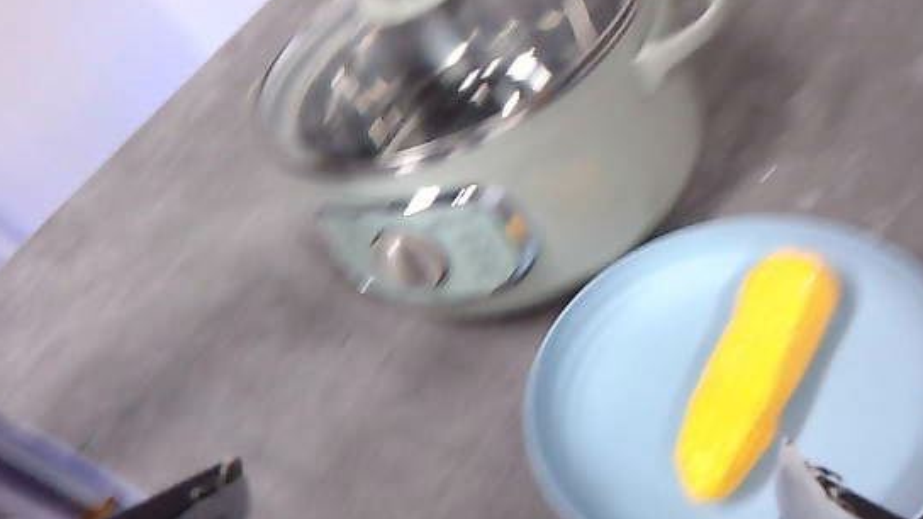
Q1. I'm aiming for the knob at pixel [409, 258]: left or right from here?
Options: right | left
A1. left

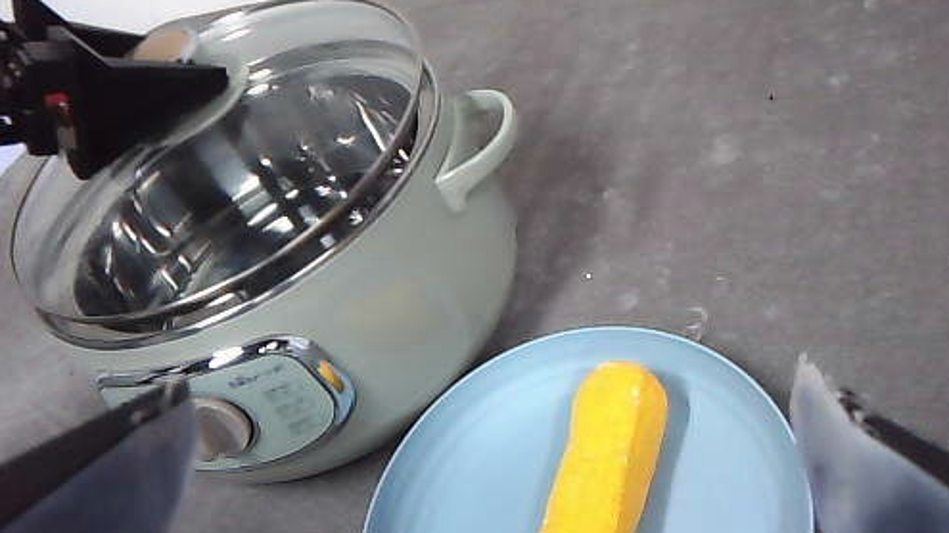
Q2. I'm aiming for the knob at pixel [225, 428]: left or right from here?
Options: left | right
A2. left

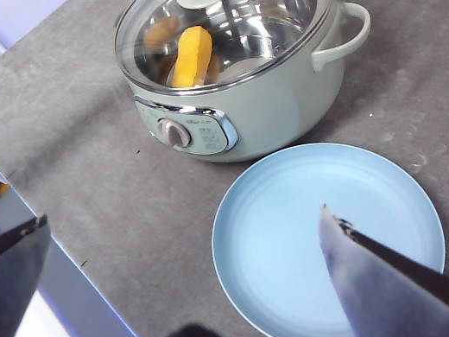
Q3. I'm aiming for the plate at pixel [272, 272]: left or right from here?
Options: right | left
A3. right

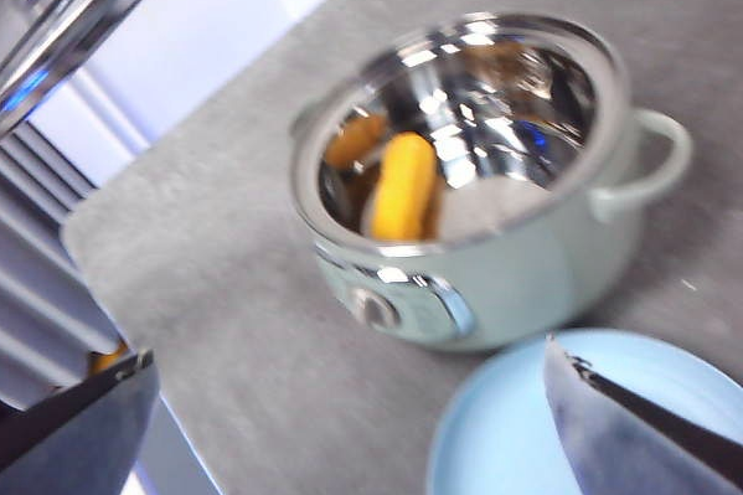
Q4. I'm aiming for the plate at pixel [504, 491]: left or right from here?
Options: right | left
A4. right

